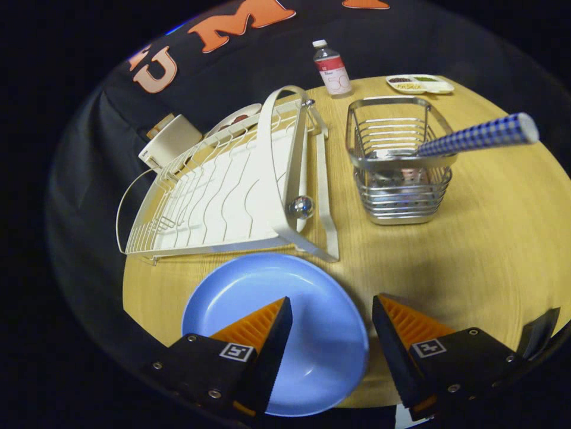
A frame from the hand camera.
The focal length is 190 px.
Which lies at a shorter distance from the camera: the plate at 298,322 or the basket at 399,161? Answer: basket
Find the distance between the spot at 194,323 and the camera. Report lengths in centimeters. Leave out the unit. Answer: 18.2
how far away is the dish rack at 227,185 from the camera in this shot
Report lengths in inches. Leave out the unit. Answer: 12.6
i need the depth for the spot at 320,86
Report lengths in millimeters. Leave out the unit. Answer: 491
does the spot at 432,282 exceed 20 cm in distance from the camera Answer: Nope
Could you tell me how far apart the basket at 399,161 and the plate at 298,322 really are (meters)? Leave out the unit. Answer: 0.160
